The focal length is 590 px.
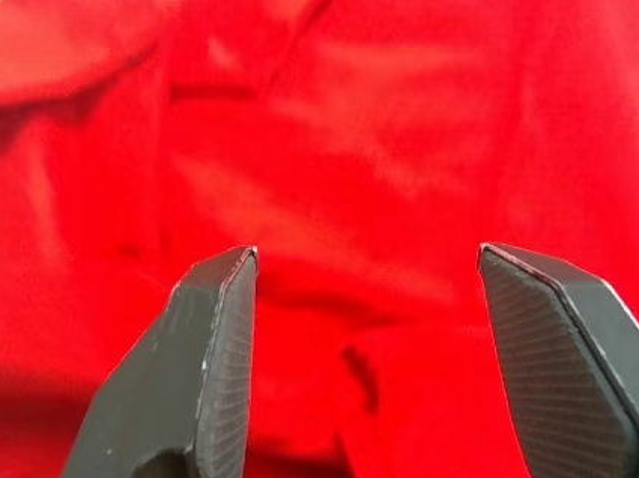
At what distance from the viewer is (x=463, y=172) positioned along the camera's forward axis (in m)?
0.20

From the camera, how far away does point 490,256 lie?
0.10 m

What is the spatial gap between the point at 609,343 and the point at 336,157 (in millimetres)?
129

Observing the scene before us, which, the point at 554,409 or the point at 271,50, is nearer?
the point at 554,409

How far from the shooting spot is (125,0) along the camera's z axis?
204 mm

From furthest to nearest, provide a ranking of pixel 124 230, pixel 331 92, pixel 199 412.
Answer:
pixel 331 92, pixel 124 230, pixel 199 412

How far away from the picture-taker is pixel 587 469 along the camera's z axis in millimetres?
67

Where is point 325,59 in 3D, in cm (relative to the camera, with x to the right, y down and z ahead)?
(0.2, -6.6, 21.4)

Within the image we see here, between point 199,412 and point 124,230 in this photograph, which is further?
point 124,230

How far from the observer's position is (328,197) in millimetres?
176

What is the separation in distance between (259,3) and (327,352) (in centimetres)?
14.4

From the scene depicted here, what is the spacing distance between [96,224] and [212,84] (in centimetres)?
6.7

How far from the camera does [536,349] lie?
78mm

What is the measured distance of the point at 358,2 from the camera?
23.4cm

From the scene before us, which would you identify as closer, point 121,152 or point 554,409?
point 554,409

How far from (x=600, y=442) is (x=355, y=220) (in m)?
0.11

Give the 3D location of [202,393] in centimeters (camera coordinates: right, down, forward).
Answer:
(-1.2, 1.6, 6.3)

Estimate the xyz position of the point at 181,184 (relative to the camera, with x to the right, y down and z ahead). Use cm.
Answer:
(-3.9, -1.6, 16.6)

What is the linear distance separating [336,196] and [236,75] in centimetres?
5.6

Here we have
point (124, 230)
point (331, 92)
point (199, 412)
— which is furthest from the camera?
point (331, 92)

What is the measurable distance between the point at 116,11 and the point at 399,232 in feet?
0.40

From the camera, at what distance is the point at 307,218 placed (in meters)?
0.17

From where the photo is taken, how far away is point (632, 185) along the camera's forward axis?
20.4 centimetres
